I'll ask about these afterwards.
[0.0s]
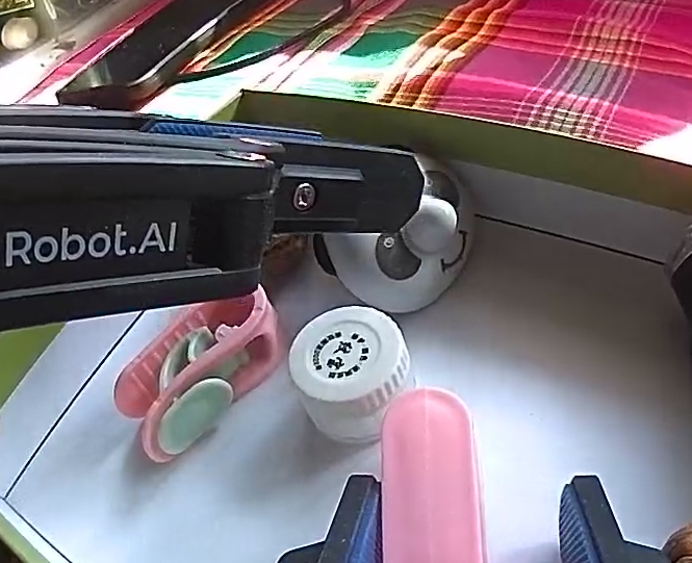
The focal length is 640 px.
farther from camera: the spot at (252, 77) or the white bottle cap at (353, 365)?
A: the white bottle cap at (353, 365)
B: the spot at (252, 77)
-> B
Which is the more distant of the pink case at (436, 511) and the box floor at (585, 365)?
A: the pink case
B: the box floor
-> B
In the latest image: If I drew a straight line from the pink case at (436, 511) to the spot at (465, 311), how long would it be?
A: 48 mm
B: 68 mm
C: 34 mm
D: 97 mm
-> B
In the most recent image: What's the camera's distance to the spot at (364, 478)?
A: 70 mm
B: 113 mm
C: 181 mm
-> B
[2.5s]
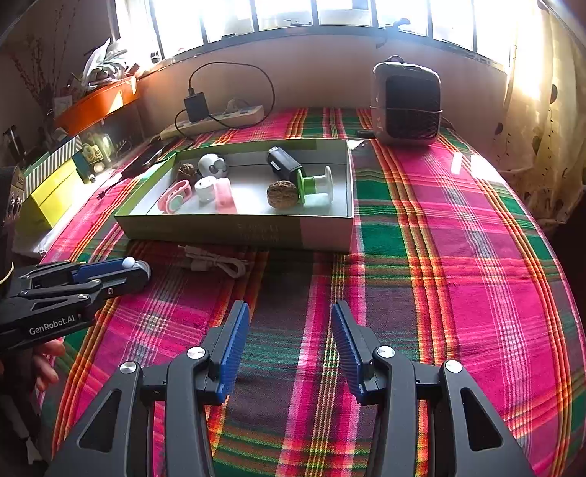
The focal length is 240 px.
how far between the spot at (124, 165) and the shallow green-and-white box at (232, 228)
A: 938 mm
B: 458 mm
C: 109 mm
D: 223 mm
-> B
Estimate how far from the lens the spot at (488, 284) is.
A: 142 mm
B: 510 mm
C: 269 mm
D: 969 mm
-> A
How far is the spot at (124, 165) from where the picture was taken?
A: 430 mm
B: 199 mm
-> A
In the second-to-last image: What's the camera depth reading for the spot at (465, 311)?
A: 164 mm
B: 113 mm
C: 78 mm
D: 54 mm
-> A
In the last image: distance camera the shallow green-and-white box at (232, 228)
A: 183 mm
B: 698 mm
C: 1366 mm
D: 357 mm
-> A
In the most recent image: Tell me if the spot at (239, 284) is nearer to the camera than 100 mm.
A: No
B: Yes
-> A
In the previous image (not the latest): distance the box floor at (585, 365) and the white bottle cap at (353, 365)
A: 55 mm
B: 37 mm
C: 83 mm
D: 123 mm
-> A
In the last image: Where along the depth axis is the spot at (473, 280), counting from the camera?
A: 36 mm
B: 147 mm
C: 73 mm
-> B
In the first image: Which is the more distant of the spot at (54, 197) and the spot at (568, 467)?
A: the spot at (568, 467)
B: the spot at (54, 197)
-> A
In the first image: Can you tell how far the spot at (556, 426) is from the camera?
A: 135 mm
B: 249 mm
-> A
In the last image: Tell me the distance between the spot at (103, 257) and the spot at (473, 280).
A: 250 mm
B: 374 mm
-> B
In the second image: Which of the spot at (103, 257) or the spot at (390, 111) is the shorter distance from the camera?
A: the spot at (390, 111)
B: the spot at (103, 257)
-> B
